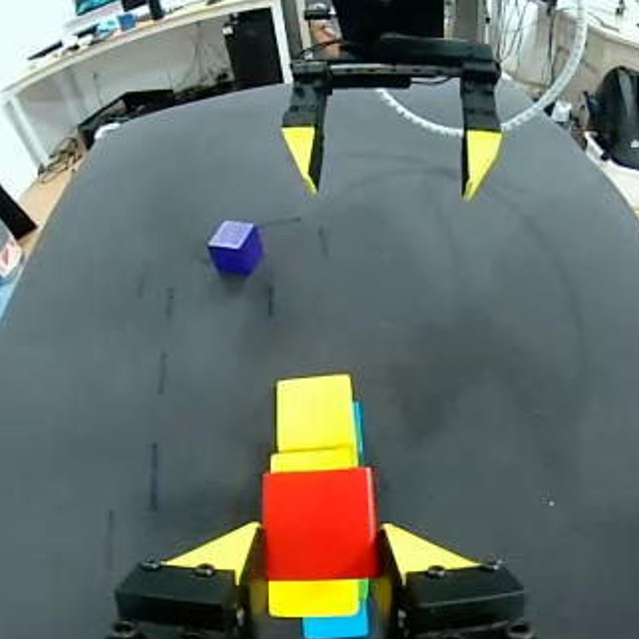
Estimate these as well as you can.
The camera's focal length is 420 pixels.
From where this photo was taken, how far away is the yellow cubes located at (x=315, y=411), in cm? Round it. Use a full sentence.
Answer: The yellow cubes located at (x=315, y=411) lies at roughly 16 cm from the camera.
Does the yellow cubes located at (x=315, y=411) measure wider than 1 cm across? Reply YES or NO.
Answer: YES.
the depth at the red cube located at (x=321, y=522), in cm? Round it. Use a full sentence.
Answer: The red cube located at (x=321, y=522) sits 11 cm from the camera.
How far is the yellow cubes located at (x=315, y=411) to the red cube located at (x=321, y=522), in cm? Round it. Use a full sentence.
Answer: The Euclidean distance from the yellow cubes located at (x=315, y=411) to the red cube located at (x=321, y=522) measures 6 cm.
